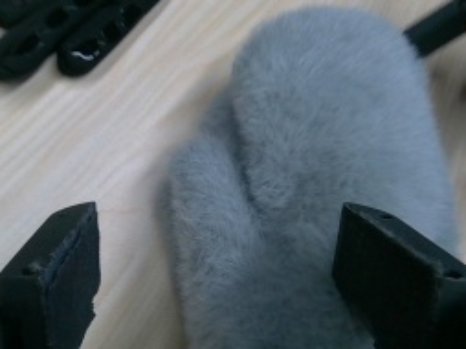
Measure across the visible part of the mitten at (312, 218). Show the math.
Real size ≈ 11.0 cm
Edge pixels: (163, 226), (454, 212)
Apparent size = sqrt((454 - 163)^2 + (226 - 212)^2) = 291 px
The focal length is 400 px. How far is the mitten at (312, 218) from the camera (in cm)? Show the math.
Distance from the camera = focal length * real size / apparent size = 400 * 11.0 / 291 = 15.1 cm
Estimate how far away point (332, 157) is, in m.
0.144
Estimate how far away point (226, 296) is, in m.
0.145
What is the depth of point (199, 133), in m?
0.198
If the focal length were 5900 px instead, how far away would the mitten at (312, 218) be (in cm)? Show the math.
Distance from the camera = focal length * real size / apparent size = 5900 * 11.0 / 291 = 223.0 cm
